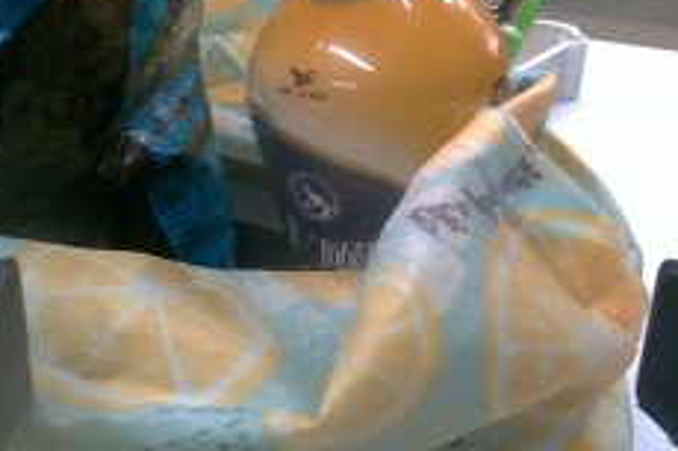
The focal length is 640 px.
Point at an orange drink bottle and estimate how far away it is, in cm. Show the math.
Position in the image: (378, 75)
Edge pixels: (249, 76), (508, 76)
Apparent size = 508 - 249 = 259 px
Physical size ~ 5.6 cm
Distance = focal length * physical size / apparent size = 640 * 5.6 / 259 = 13.8 cm
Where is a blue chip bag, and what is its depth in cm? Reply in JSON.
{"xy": [16, 48], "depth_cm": 10.6}
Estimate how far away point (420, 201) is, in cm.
10.0
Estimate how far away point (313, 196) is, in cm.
14.4
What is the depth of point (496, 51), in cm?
13.4
